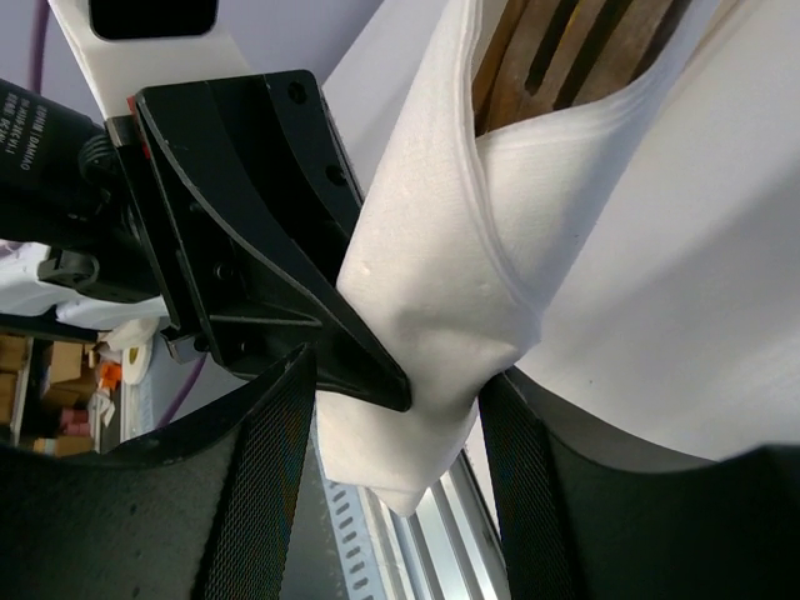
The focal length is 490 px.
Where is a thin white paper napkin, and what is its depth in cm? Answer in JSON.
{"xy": [473, 228], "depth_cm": 9.6}
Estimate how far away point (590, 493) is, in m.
0.062
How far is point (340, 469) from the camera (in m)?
0.184
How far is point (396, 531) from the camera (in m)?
0.346
